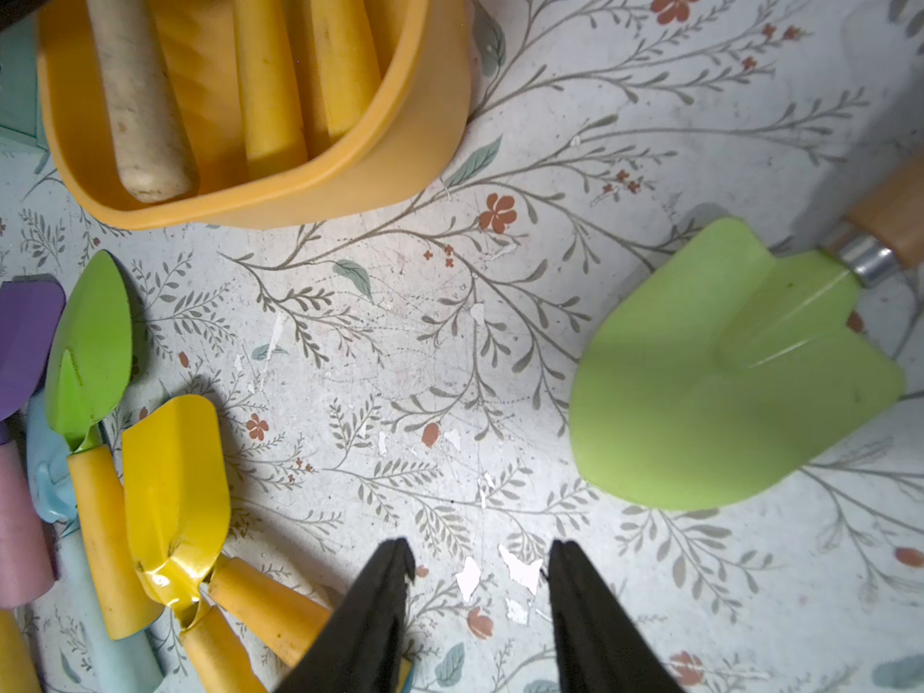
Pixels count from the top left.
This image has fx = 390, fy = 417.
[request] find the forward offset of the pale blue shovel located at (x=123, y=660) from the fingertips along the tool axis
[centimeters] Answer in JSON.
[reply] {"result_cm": 6.2}
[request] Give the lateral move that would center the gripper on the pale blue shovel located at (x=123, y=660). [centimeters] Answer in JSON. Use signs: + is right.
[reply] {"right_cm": -21.2}
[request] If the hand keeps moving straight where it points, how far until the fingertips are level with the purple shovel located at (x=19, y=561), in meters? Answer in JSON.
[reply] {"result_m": 0.104}
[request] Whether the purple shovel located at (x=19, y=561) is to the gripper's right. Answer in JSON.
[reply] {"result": false}
